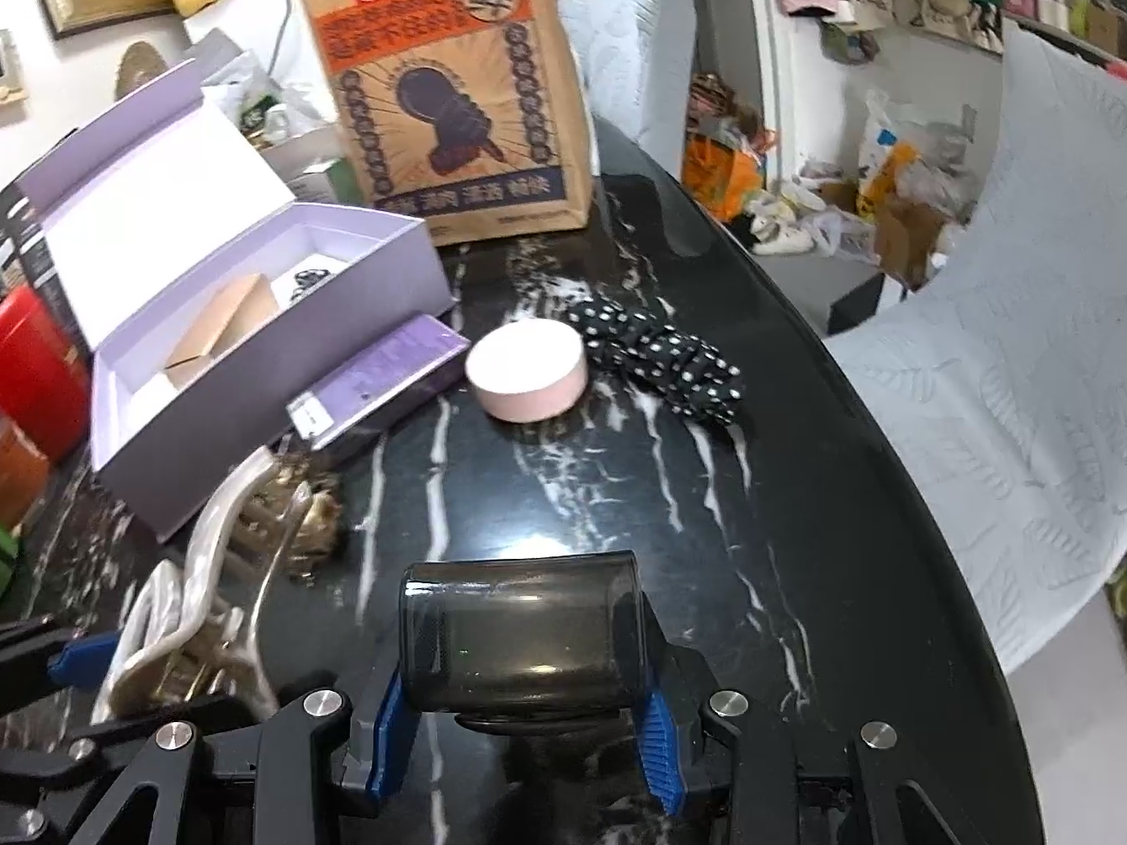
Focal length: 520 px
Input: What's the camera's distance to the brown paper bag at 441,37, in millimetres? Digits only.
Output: 234
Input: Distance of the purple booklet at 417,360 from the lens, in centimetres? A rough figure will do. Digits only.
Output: 24
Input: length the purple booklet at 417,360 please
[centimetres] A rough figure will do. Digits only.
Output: 9
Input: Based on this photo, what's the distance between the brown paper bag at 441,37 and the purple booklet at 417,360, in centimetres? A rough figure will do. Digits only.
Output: 21
